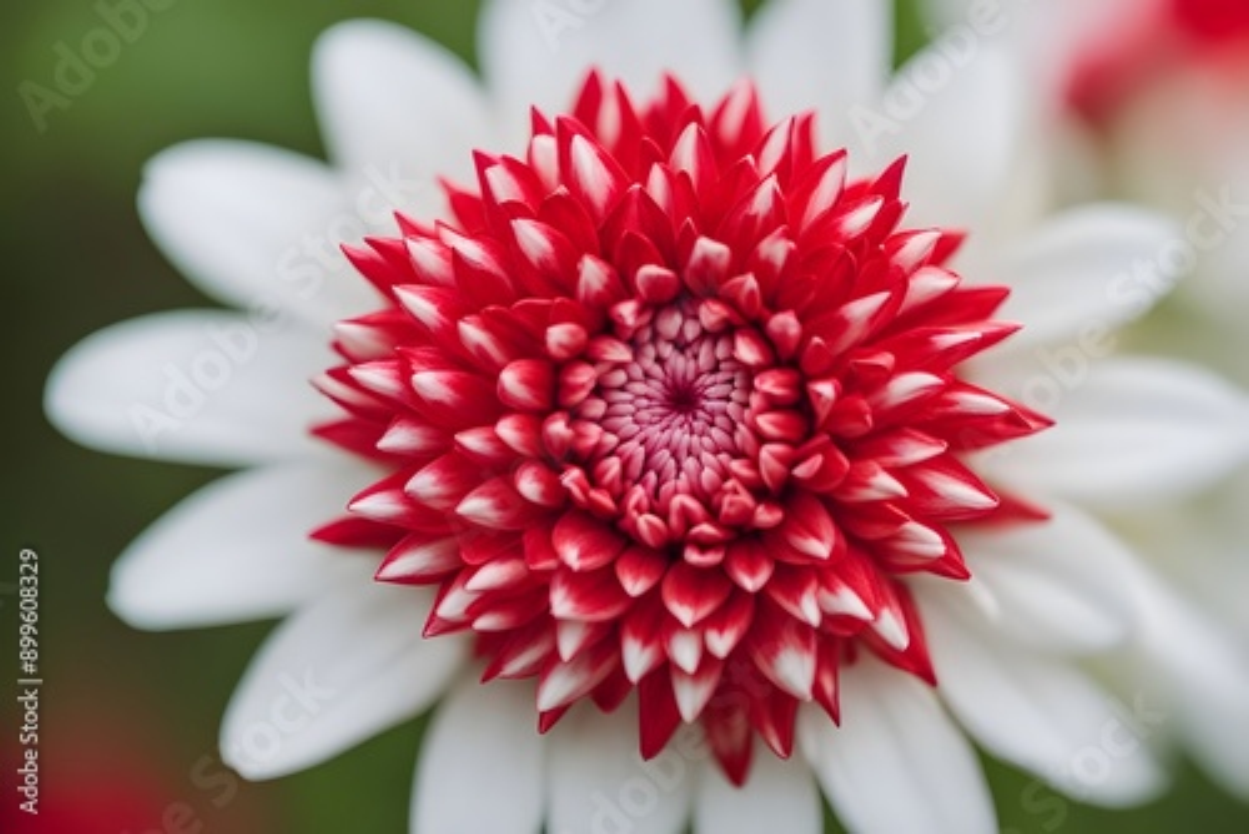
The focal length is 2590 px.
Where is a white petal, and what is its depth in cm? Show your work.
Pixel: (193, 390)
Opposite edges: (46, 390), (330, 405)
Size in the image = √((330 − 46)² + (405 − 390)²) = 284 px
Physical size ≈ 1.7 cm
Distance = focal length × physical size / size in the image = 2590 × 1.7 / 284 = 15.5 cm
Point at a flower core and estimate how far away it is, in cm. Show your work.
Pixel: (673, 415)
Opposite edges: (348, 250), (1017, 515)
Size in the image = √((1017 − 348)² + (515 − 250)²) = 720 px
Physical size ≈ 3.8 cm
Distance = focal length × physical size / size in the image = 2590 × 3.8 / 720 = 13.7 cm
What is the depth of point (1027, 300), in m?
0.147
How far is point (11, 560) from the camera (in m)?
0.182
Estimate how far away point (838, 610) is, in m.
0.135
